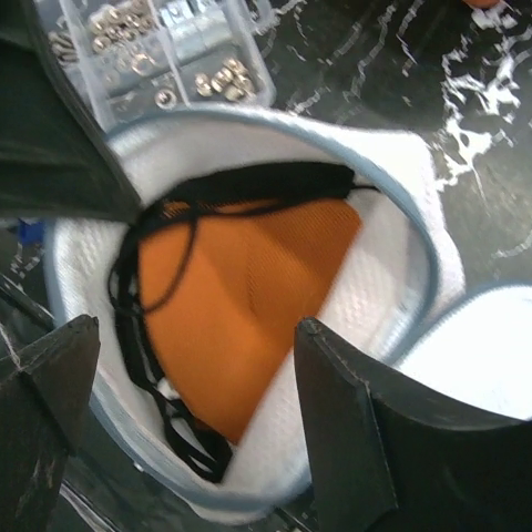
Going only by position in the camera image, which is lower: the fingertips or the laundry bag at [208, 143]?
the fingertips

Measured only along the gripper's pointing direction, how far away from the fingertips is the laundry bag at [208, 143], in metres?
0.083 metres

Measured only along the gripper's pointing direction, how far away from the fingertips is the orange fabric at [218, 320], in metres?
0.049 metres

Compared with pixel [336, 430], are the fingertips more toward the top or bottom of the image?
top

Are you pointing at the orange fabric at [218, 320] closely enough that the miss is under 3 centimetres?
no

